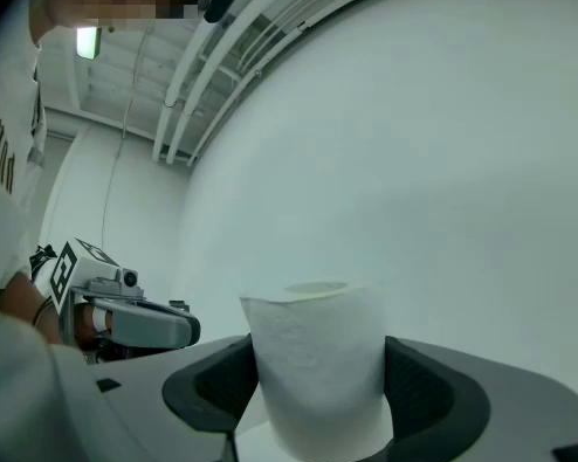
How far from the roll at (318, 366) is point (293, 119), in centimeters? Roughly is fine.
About 65 cm apart.
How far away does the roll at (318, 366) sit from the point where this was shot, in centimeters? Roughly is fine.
It's 6 cm away.
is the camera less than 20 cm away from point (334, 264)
nope
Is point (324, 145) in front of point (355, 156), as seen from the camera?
nope
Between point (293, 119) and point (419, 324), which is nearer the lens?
Point (419, 324) is closer.
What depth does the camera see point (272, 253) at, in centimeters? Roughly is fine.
44 cm or so.
